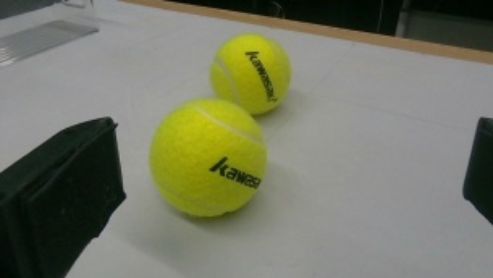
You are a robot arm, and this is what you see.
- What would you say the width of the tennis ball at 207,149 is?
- Around 6.2 cm
